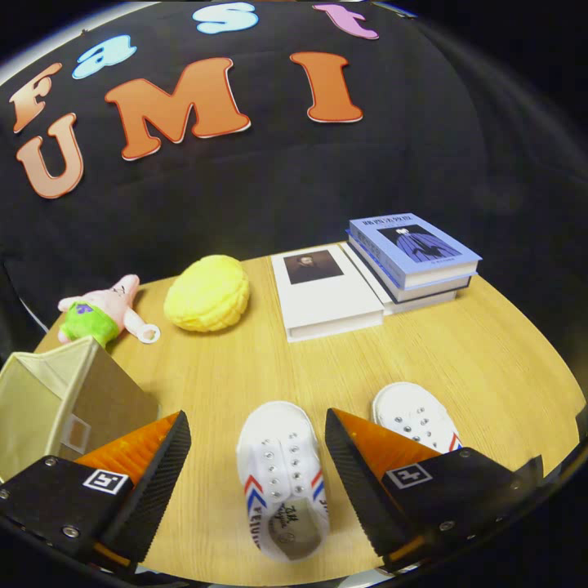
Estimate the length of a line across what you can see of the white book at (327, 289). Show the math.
Physical size ~ 16.9 cm
Edge pixels: (278, 300), (366, 282)
Size in pixels = sqrt((366 - 278)**2 + (300 - 282)**2) = 90 px
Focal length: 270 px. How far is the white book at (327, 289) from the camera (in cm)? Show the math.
Depth = focal length * physical size / size in pixels = 270 * 16.9 / 90 = 50.7 cm
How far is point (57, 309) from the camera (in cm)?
94.9
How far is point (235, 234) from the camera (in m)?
0.779
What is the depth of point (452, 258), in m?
0.354
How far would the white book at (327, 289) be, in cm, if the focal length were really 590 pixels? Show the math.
Depth = focal length * physical size / size in pixels = 590 * 16.9 / 90 = 110.8 cm
